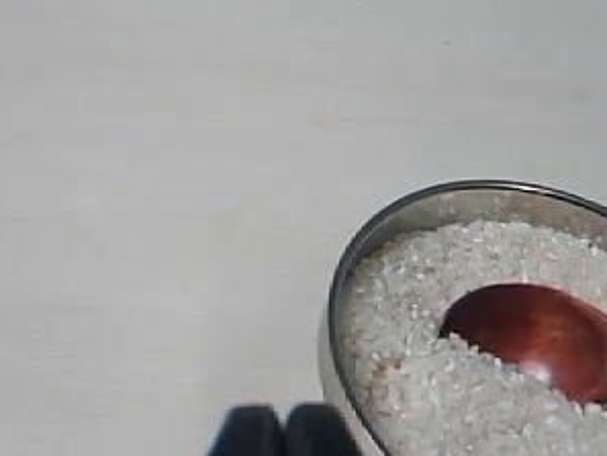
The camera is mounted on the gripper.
<question>what is distance of point (260, 56) to the camera
(in cm)</question>
<answer>approximately 44.6cm</answer>
<question>what is distance of point (403, 401) to the camera
(in cm)</question>
<answer>approximately 28.0cm</answer>
<question>what is distance of point (242, 320) to the camera
(in cm)</question>
<answer>approximately 34.9cm</answer>
